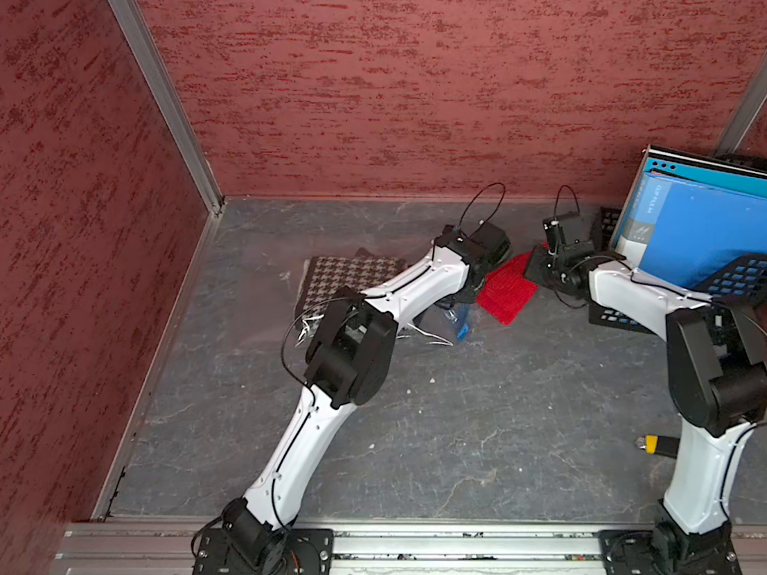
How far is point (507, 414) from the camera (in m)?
0.90
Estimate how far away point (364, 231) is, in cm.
117.0
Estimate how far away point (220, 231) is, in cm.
117.6
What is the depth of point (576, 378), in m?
0.95
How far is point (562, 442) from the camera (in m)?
0.87
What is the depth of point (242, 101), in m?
1.05
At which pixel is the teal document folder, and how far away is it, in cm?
(657, 163), 87.6 cm
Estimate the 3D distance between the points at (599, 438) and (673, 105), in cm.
68.9
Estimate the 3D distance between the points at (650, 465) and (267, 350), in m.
0.72
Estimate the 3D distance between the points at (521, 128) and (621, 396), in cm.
58.1
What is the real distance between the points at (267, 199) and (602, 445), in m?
0.92
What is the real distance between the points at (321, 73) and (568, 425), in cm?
81.2
